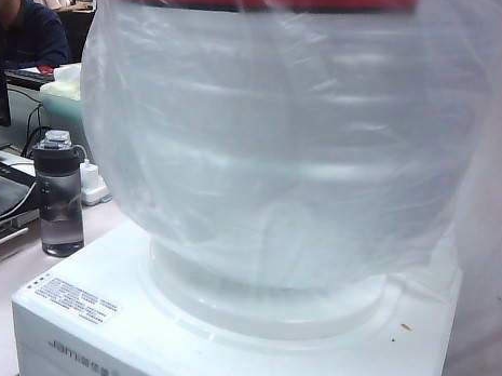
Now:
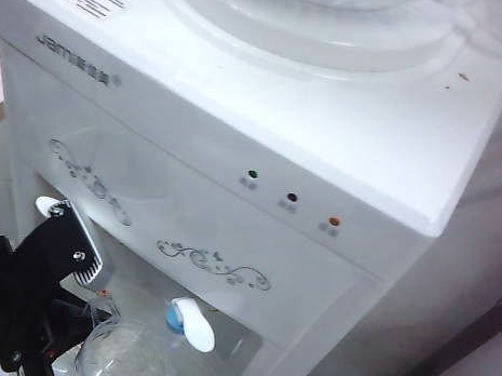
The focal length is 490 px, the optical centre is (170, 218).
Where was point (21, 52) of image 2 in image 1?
[35, 352]
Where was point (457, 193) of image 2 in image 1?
out of view
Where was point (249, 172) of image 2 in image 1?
out of view
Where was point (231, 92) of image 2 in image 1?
out of view
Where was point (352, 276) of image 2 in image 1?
out of view
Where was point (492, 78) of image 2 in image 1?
[432, 322]
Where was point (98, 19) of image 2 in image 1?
[97, 325]
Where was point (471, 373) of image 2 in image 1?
out of view
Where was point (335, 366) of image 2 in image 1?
out of view
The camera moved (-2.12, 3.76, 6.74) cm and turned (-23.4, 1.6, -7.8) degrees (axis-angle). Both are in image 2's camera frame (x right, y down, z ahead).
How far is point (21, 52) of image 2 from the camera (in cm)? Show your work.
Match in image 1: (35, 352)
Lens distortion: small
Without the rotation = (35, 352) rotated by (23.4, -1.6, 7.8) degrees = (20, 129)
Parallax in y = 129 - 52 = 77 px
Pixels from centre = 129 - 218 = -89 px
Depth = (focal length · move down - pixels from centre · move ahead) / parallax = (490 · 3.76 - (-89) · 6.74) / 77 = (1842.4 - (-599.86)) / 77 = 2442.26 / 77 = 31.7 cm
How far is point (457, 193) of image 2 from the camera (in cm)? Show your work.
Match in image 1: out of view, so can't triangulate
Depth ≈ 24.1 cm
